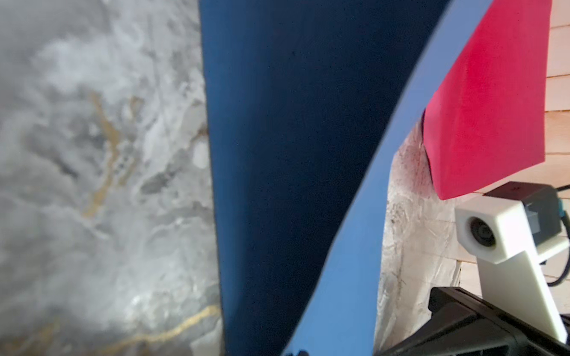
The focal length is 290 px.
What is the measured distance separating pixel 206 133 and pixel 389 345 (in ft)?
0.669

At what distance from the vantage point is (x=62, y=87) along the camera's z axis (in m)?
0.047

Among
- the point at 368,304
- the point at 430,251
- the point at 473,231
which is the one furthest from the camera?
the point at 430,251

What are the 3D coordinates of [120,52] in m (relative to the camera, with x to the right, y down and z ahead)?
(-0.029, -0.020, 0.053)

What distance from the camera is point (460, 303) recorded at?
0.190m

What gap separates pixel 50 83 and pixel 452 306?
0.755 feet

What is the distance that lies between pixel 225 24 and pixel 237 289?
2.31 inches

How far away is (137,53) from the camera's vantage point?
0.181 ft

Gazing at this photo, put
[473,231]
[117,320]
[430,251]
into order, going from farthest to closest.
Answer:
[430,251], [473,231], [117,320]

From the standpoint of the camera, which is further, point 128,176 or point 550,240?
point 550,240

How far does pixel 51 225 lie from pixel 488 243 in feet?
0.673

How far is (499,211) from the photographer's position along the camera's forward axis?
0.158 metres

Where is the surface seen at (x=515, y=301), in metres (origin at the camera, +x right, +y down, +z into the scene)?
(0.143, 0.072, 0.168)

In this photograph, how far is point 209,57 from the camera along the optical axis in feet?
0.210

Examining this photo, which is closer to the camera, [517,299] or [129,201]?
[129,201]

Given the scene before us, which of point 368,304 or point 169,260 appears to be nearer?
point 169,260

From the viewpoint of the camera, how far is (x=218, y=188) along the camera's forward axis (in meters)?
0.068

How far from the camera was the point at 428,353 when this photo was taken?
16.3 cm

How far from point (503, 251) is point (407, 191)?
65 mm

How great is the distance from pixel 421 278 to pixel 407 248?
0.075 meters

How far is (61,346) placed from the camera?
0.156 feet

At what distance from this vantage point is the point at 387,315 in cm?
18.5

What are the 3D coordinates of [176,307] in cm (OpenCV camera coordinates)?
(-2.4, 2.7, 6.2)
